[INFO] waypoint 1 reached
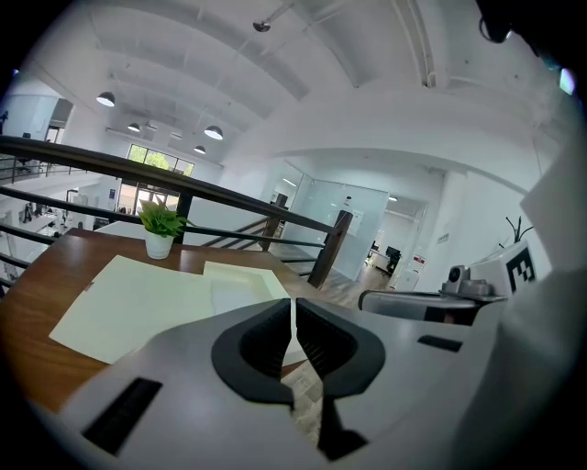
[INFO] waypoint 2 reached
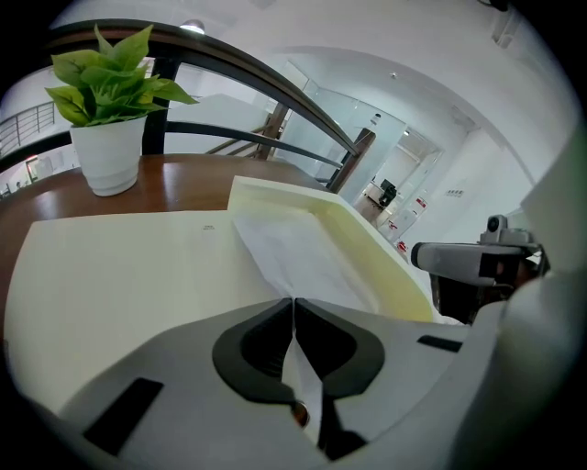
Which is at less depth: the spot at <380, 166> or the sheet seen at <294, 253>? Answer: The sheet seen at <294, 253>, by the look of it.
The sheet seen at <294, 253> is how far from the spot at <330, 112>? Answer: 13.7 feet
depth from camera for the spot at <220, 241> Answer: That's 0.5 feet.
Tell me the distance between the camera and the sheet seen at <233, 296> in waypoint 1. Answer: That's 1.2 feet.
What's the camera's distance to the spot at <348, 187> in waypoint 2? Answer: Looks like 10.4 feet.
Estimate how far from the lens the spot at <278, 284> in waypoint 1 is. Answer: 1.4 feet or so.
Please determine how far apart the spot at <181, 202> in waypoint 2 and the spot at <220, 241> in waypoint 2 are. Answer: I'd say 0.3 feet.
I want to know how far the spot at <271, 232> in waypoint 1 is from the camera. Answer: It's 9.0 feet away.
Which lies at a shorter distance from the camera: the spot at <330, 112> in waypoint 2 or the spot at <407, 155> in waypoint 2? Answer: The nearer one is the spot at <330, 112> in waypoint 2.
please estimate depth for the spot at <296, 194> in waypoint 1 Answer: The camera is 14.4 feet from the spot at <296, 194> in waypoint 1.
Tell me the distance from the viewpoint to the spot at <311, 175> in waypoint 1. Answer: That's 14.7 feet.
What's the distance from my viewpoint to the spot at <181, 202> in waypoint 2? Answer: The depth is 0.5 feet.
